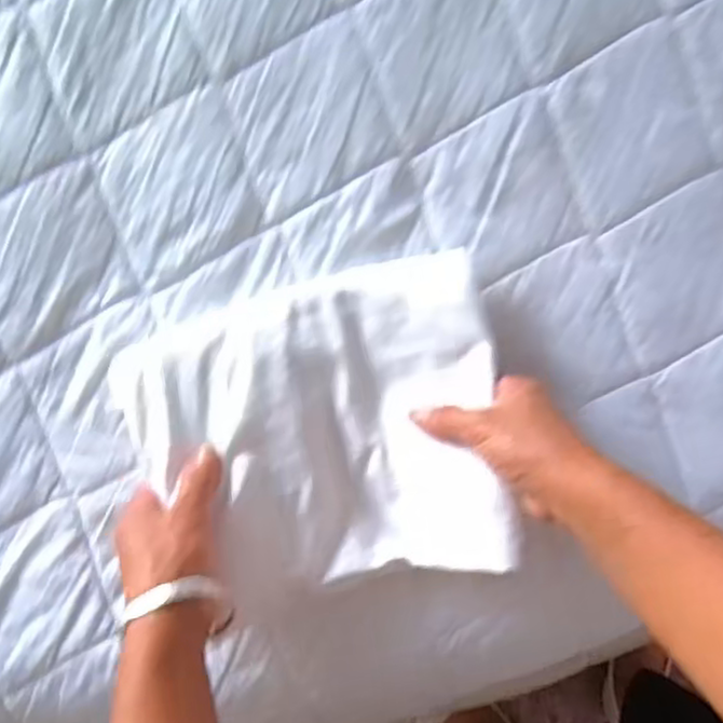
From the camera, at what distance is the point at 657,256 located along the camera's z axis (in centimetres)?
55.5

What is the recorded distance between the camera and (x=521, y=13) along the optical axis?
54.8 cm

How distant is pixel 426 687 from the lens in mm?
580

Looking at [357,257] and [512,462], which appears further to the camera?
[357,257]

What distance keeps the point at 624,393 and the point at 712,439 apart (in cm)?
6.8

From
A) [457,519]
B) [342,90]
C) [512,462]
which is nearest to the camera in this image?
[512,462]

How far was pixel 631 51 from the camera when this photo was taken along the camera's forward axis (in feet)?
1.827

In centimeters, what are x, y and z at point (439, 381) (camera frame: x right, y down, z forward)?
(5.1, 1.4, 51.3)

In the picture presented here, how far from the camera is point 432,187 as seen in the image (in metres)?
0.556

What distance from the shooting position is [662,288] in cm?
55.6

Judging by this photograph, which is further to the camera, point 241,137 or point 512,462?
point 241,137

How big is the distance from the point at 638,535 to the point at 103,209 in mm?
401

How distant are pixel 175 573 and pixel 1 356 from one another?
0.217m

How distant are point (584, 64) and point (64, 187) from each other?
36.4 centimetres

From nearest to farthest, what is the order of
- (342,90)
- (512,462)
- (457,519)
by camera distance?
(512,462), (457,519), (342,90)

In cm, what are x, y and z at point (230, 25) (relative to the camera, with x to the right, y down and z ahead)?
(-9.0, -22.6, 55.0)

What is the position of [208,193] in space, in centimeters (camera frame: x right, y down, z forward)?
(-10.6, -11.4, 54.8)

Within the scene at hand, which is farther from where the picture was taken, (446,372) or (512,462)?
(446,372)

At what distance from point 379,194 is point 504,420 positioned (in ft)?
0.617

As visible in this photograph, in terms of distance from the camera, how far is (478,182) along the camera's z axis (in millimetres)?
554

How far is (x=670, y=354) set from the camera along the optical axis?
55.5cm

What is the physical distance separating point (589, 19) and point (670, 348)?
0.228 meters

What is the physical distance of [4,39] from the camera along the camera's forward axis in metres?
0.541
